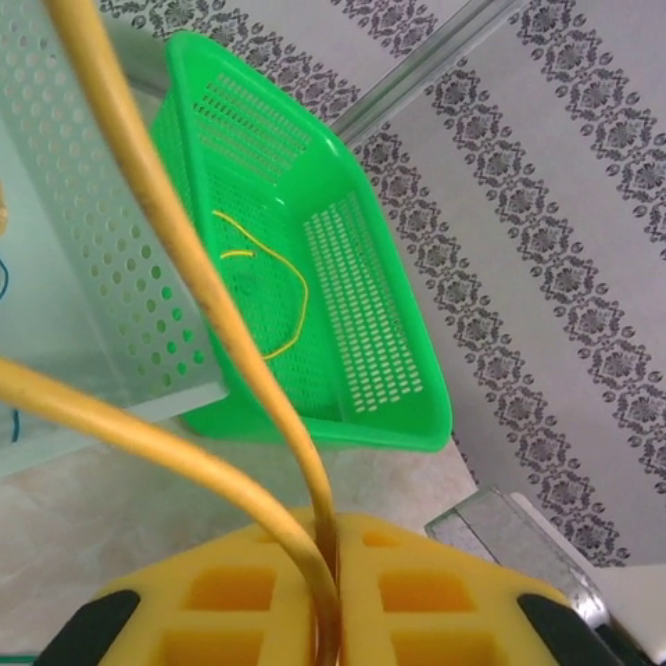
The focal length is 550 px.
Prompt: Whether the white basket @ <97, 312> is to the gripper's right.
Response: no

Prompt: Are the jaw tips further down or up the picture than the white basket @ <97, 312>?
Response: down

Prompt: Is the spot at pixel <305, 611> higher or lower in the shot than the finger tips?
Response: lower

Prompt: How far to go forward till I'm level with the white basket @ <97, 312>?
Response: ~26.0 centimeters

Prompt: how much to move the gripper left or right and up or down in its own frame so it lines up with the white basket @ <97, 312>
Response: left 15.2 centimeters; down 7.1 centimeters

